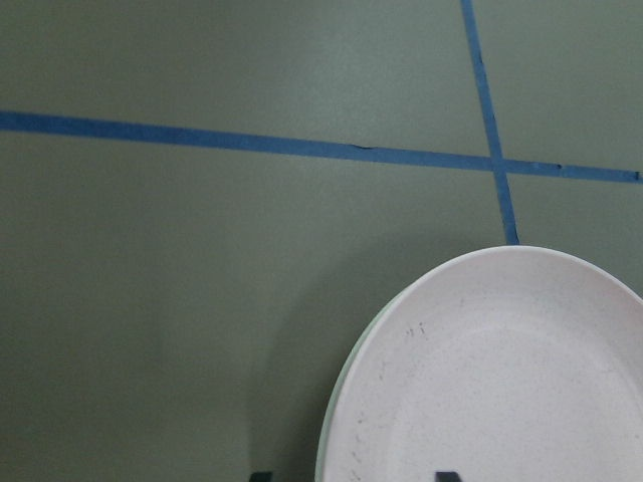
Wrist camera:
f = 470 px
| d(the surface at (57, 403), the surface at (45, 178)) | 4.0 in |
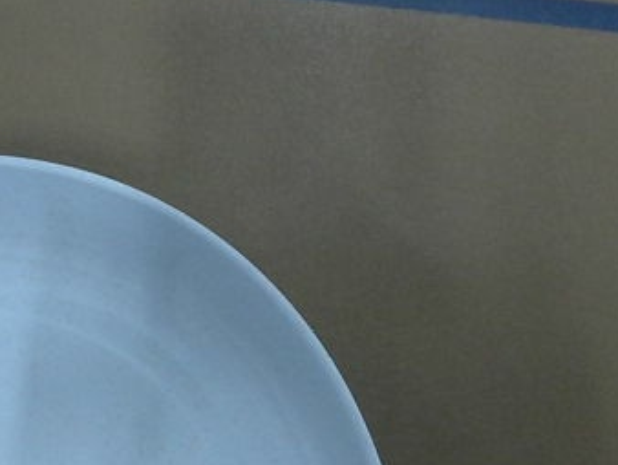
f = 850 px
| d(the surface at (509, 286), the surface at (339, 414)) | 2.7 in |
